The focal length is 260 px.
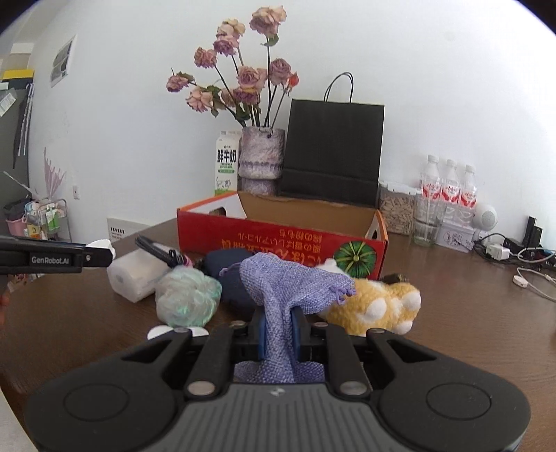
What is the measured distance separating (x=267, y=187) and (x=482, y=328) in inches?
23.88

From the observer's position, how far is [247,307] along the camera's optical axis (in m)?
0.24

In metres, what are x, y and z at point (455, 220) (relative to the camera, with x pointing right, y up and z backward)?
(0.486, 0.084, -0.587)

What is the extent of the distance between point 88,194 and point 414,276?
1.55 m

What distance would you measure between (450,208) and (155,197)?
1057mm

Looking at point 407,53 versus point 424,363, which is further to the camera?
point 407,53

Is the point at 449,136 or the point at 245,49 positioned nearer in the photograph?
the point at 449,136

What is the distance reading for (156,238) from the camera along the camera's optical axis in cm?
46.4

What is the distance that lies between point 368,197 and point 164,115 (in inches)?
31.97

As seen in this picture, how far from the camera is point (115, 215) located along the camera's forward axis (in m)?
1.10

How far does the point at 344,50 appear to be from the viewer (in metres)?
0.57

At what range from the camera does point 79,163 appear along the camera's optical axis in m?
1.10

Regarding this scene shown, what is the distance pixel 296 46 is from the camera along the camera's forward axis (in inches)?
24.10

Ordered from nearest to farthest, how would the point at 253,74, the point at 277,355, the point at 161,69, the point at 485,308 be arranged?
the point at 277,355
the point at 485,308
the point at 253,74
the point at 161,69

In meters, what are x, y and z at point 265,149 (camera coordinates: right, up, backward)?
(-0.035, 0.268, -0.645)

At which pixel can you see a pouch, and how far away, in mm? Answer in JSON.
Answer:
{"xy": [287, 288], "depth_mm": 149}

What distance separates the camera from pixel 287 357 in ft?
0.36

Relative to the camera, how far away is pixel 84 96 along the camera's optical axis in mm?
954
